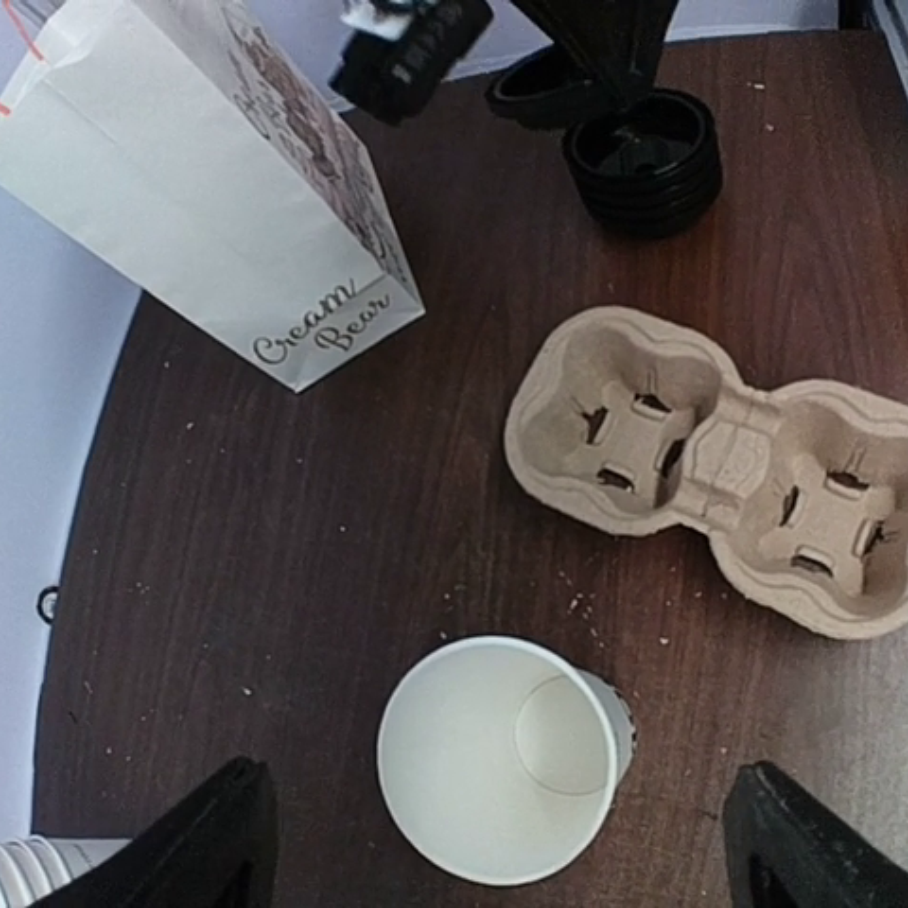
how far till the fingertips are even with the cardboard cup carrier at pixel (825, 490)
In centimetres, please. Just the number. 19.1
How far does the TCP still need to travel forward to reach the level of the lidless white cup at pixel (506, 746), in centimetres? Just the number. 14.8
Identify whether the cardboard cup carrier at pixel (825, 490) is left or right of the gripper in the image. right
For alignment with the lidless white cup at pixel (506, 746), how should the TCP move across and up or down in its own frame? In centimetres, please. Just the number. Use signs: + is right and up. [0.2, -15.5]
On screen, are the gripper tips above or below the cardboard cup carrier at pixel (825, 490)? below
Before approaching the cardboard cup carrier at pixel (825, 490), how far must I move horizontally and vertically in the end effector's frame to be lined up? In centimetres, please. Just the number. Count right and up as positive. [15.7, -3.7]
